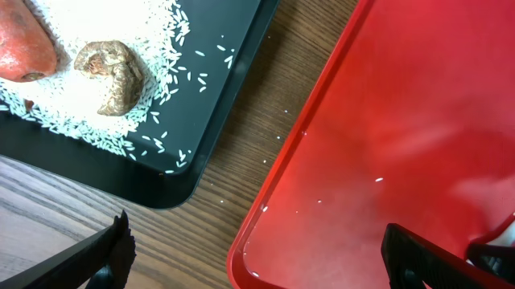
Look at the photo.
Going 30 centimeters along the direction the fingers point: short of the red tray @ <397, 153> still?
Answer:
no
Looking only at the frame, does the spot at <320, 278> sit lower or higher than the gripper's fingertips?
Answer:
lower
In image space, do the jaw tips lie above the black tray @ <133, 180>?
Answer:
no
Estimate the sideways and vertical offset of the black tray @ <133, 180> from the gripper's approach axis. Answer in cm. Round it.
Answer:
9 left, 3 down
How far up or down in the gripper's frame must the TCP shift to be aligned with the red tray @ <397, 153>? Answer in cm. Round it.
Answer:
3 down
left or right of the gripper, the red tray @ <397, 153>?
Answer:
right
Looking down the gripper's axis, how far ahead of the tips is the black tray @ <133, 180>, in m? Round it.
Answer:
0.09
